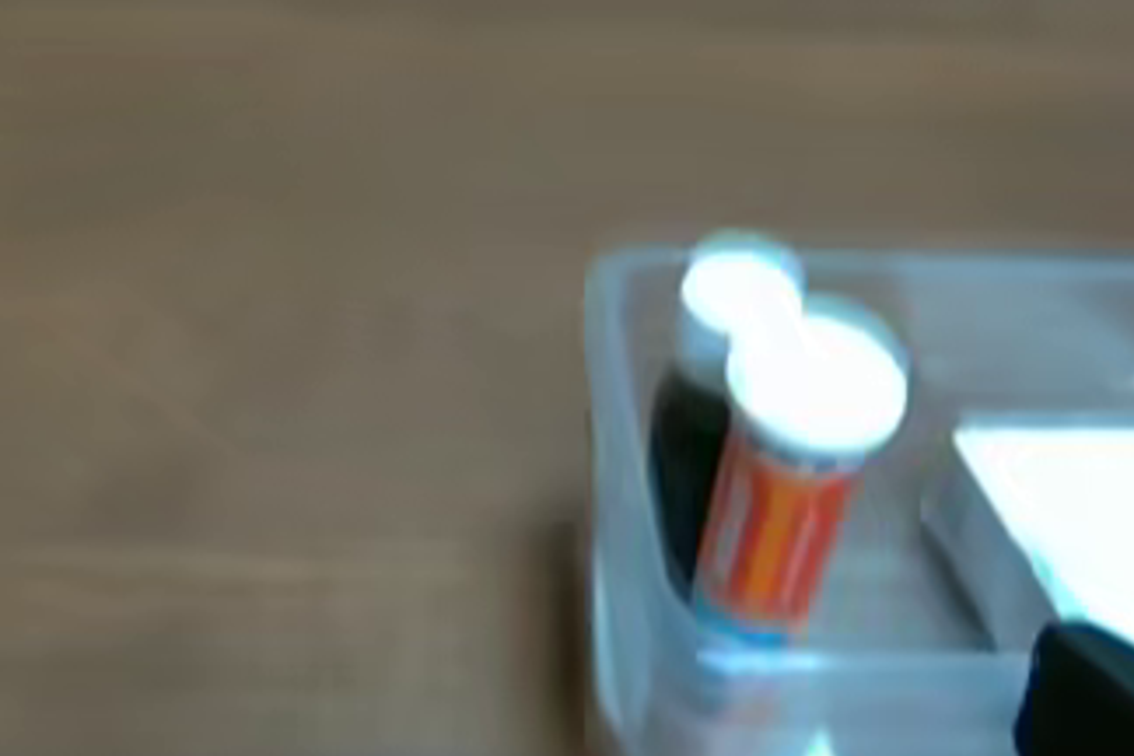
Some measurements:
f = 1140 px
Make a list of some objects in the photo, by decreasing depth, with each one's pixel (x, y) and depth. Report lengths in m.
1. dark bottle with white cap: [736, 281]; 0.274 m
2. orange bottle with white cap: [813, 400]; 0.211 m

